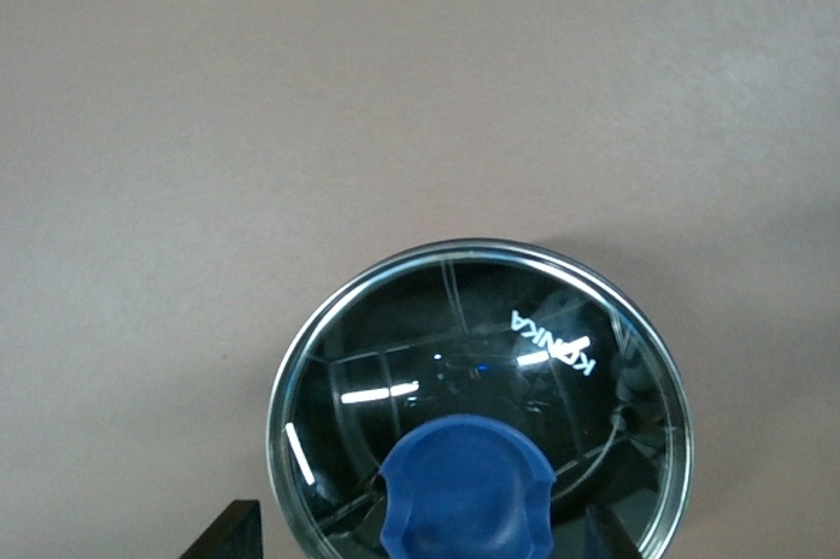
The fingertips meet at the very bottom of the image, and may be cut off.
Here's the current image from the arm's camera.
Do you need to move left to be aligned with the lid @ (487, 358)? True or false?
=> False
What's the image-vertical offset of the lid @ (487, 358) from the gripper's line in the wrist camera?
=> Up: 44 mm
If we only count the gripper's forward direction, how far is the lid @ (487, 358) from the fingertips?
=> 70 mm
